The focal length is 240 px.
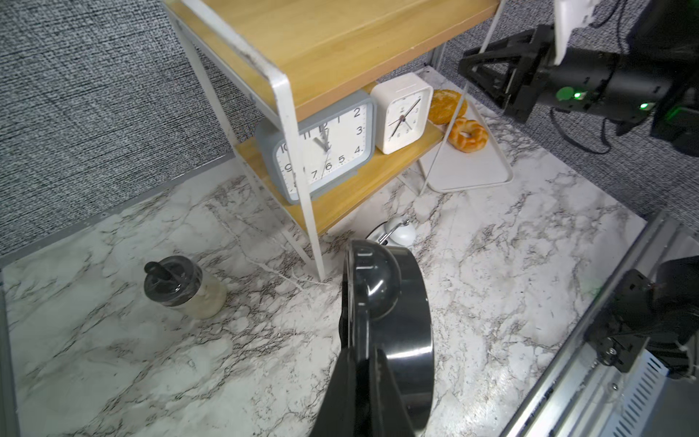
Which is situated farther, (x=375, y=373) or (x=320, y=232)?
(x=320, y=232)

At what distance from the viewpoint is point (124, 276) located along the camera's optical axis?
42.6 cm

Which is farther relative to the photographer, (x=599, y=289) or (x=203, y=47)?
(x=599, y=289)

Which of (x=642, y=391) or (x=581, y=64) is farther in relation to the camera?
(x=642, y=391)

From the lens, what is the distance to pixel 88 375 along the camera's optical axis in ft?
1.160

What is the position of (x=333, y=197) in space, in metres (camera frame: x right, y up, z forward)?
(-0.033, 0.033, 0.339)

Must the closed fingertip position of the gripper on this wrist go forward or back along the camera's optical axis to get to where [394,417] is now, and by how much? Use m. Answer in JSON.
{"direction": "back", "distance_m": 0.034}

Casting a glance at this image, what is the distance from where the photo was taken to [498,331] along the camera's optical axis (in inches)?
16.66

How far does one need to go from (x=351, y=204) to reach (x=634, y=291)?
56.0 centimetres

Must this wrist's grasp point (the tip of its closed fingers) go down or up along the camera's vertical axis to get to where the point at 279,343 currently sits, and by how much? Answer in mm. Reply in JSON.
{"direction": "down", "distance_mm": 132}

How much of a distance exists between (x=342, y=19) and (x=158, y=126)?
46.2 cm

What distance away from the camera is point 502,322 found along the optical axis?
43.1cm

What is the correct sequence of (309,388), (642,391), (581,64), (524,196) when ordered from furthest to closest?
(524,196), (642,391), (309,388), (581,64)

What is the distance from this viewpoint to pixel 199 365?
0.369 m

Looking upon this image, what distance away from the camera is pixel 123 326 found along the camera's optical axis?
15.24 inches

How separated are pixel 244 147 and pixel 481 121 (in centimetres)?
60.4

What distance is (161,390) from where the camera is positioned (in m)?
0.351

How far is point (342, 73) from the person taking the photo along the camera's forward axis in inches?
7.46

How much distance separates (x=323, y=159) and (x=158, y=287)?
265mm

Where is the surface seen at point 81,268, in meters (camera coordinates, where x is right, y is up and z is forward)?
(-0.486, -0.076, 0.429)

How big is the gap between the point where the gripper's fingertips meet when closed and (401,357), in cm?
1.7

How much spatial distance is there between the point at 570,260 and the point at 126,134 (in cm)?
90.0

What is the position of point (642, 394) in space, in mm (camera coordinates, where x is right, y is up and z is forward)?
(459, -260, 391)

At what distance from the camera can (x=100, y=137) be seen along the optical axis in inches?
17.35

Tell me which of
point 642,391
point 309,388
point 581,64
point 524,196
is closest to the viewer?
point 581,64

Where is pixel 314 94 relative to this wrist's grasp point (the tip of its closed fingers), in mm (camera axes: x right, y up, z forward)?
(-31, 137, 82)

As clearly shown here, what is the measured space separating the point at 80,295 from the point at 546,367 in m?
0.784
